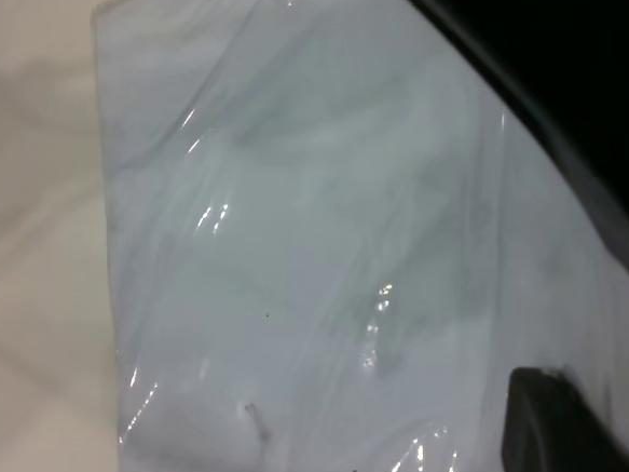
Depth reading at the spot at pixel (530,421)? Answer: roughly 10.4cm
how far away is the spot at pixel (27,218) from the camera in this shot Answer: roughly 30.8cm
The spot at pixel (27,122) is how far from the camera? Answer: roughly 33.7cm
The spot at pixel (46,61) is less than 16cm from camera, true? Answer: no
